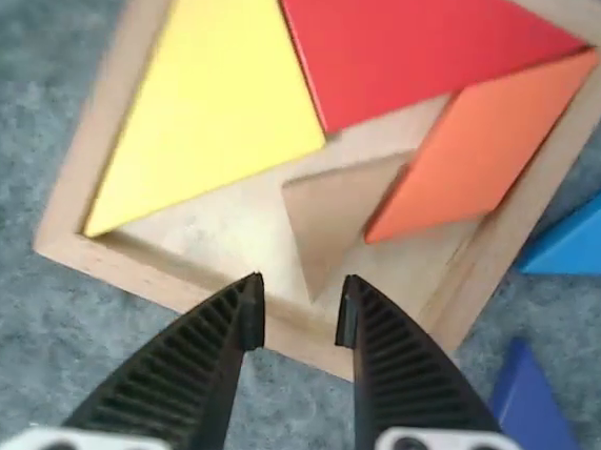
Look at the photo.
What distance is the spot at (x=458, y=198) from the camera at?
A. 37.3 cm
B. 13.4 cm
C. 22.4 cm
B. 13.4 cm
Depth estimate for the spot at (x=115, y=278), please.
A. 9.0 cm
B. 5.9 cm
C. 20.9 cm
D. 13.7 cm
D. 13.7 cm
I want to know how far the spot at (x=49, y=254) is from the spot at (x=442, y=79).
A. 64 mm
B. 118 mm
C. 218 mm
B. 118 mm
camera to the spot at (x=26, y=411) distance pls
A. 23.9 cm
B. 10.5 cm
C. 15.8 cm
C. 15.8 cm
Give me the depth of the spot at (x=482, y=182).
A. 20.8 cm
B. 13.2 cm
B. 13.2 cm
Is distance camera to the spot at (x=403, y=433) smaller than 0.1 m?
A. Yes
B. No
A. Yes
